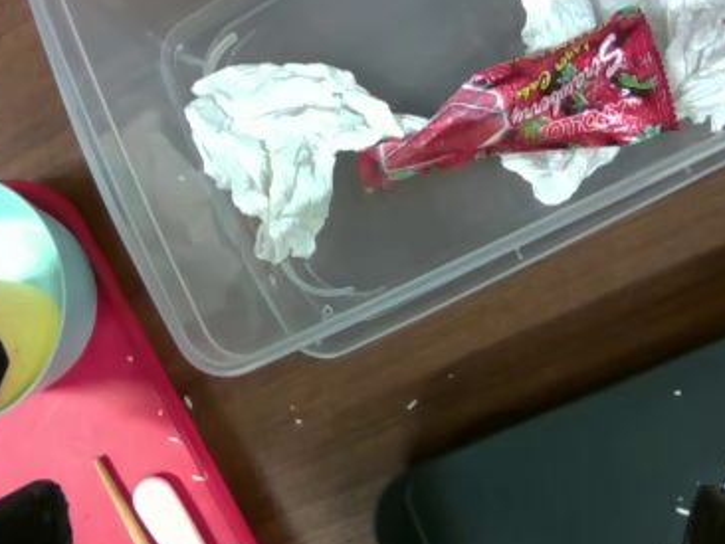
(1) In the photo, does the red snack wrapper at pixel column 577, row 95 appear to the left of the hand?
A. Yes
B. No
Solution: B
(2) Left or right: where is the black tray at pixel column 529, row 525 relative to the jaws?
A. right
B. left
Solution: A
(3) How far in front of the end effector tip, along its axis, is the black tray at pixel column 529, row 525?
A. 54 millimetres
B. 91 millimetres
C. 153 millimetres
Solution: C
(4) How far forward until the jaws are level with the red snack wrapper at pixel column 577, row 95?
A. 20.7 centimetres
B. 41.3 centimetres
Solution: A
